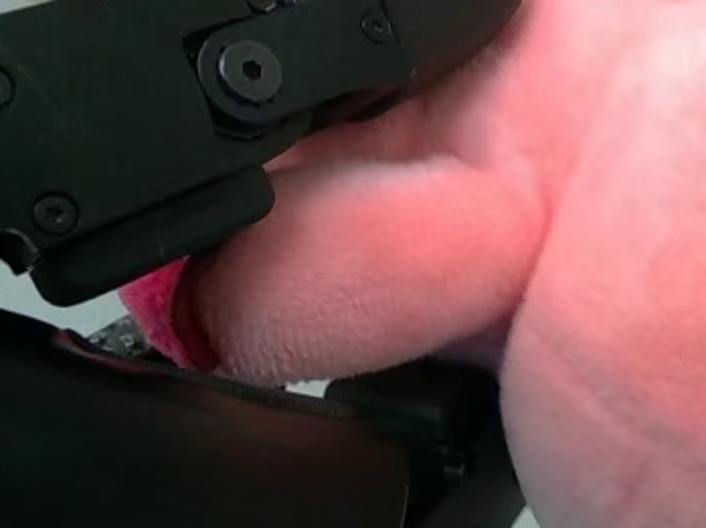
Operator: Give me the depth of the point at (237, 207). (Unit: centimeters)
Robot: 8.8
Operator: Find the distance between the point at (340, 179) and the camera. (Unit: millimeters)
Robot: 95
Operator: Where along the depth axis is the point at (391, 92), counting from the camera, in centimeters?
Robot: 9.8
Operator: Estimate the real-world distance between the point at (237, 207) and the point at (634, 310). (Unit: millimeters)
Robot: 45
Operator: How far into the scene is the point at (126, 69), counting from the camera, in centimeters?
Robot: 8.2
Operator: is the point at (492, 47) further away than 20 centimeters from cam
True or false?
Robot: False
